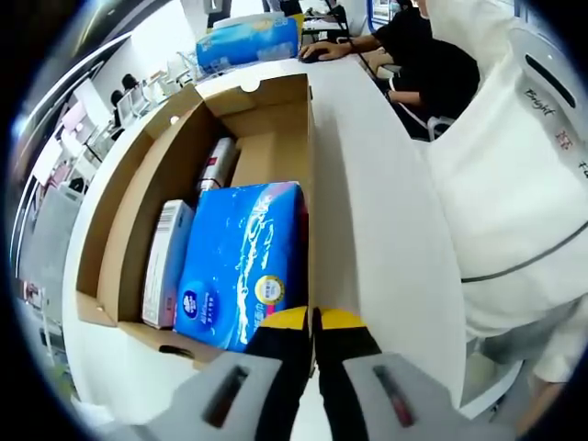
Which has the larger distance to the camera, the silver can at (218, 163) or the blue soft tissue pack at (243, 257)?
The silver can

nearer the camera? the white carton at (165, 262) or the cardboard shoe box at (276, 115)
The white carton

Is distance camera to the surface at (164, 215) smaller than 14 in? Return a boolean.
True

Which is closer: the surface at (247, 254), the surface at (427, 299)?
The surface at (247, 254)

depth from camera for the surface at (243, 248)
5.1 in

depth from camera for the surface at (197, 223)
5.9 in

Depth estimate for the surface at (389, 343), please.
5.4 in

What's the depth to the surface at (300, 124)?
10.2 in

